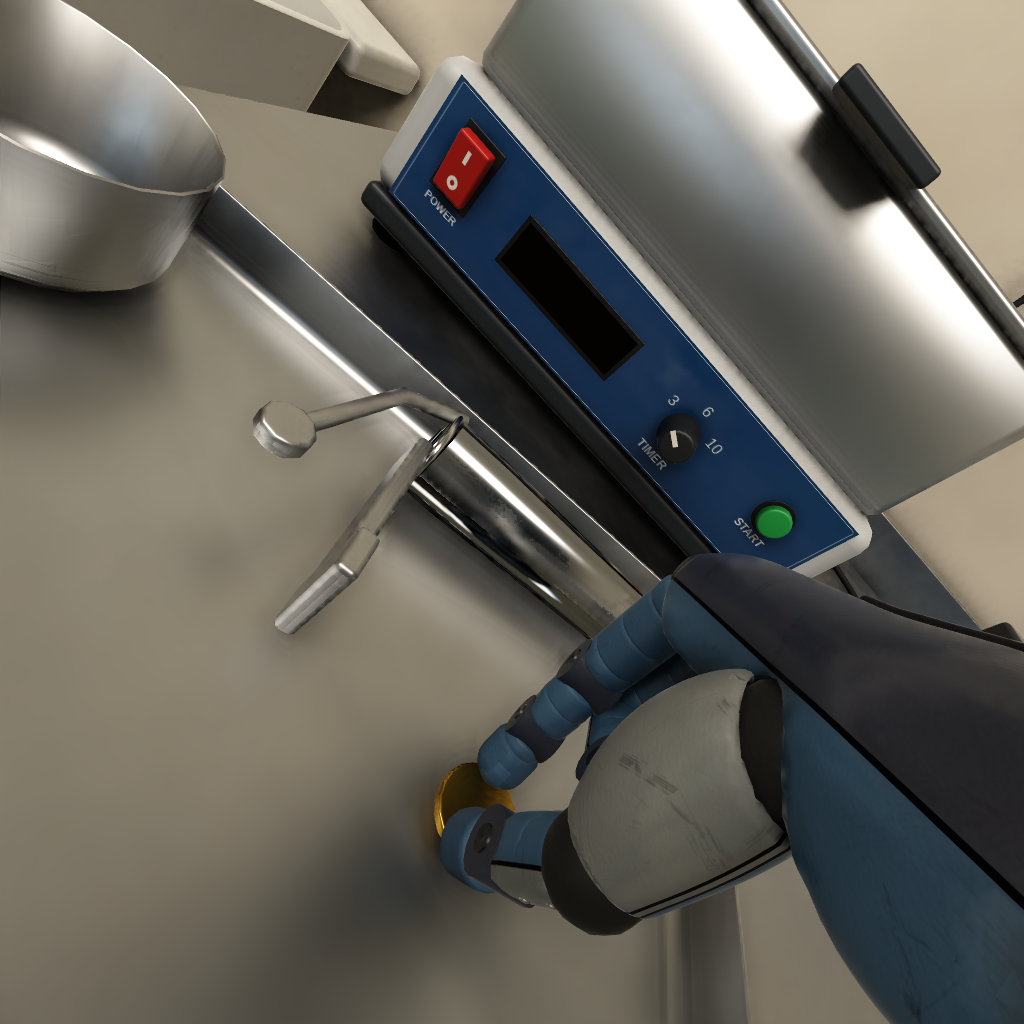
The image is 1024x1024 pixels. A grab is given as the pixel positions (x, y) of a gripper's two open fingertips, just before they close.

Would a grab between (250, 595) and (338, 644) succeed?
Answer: Yes

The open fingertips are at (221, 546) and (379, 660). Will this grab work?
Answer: Yes

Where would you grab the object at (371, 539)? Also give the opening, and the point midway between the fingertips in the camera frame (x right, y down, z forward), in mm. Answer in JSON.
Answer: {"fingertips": [[258, 575], [349, 629]], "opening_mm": 26, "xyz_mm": [-51, 23, 138]}

